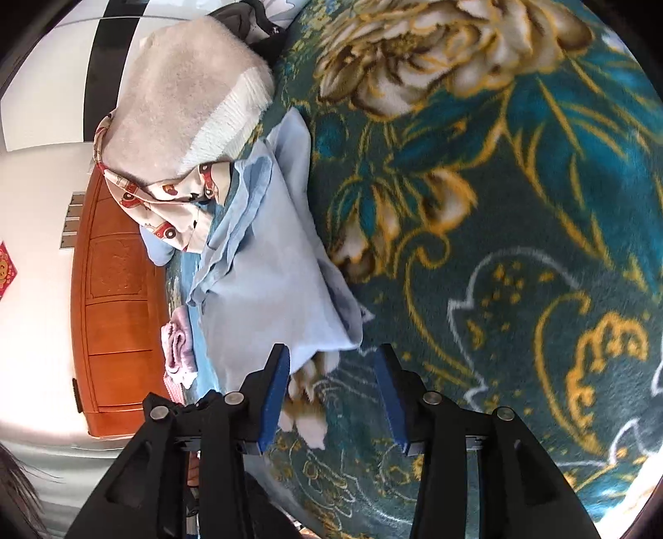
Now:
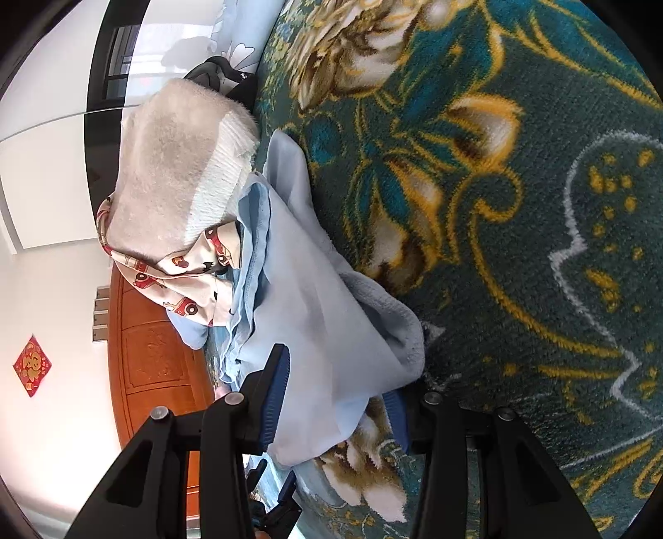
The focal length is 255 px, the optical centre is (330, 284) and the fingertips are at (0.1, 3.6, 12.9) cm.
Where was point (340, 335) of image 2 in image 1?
[305, 298]
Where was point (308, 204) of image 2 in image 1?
[303, 187]
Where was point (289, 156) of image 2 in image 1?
[297, 136]
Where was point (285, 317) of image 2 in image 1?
[262, 268]
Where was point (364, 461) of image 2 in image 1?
[301, 393]
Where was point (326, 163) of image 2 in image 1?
[326, 158]
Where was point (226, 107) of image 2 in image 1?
[251, 62]
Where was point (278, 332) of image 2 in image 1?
[253, 278]
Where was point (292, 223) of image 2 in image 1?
[286, 200]
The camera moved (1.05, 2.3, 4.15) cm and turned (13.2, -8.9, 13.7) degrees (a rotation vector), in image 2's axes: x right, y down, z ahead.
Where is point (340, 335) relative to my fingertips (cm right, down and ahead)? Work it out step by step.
In image 1: (305, 298)
Lens distortion: small
Without the rotation = (305, 298) rotated by (-13.2, 8.9, -13.7) degrees = (356, 359)
Shift in y = 359 − 335 = 24 px
Pixels from centre = 359 − 284 = 75 px
Depth = (focal length × move down − pixels from centre × move ahead) ÷ shift = (255 × 2.3 − 75 × 4.15) ÷ 24 = (586.5 − 311.25) ÷ 24 = 275.25 ÷ 24 = 11.5 cm
Right of the camera = (x − centre x) × depth ÷ focal length = (340 − 330) × 11.5 ÷ 255 = 0.5 cm
Down from the camera = (y − centre y) × depth ÷ focal length = (335 − 284) × 11.5 ÷ 255 = 2.3 cm
From the fingertips = (right, down, depth) − fingertips = (0.5, 2.3, 11.5) − (0.1, 3.6, 12.9) = (0.4, -1.3, -1.4) cm
Between the fingers? maybe
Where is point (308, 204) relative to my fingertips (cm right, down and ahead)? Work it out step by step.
In image 1: (303, 187)
Lens distortion: small
Without the rotation = (303, 187) rotated by (-13.2, 8.9, -13.7) degrees = (329, 254)
Shift in y = 254 − 204 = 50 px
Pixels from centre = 254 − 284 = -30 px
Depth = (focal length × move down − pixels from centre × move ahead) ÷ shift = (255 × 2.3 − (-30) × 4.15) ÷ 50 = (586.5 − (-124.5)) ÷ 50 = 711 ÷ 50 = 14.2 cm
Right of the camera ≈ -1.3 cm
Down from the camera ≈ -4.6 cm
From the fingertips = (right, down, depth) − fingertips = (-1.3, -4.6, 14.2) − (0.1, 3.6, 12.9) = (-1.4, -8.2, 1.3) cm
Between the fingers? no
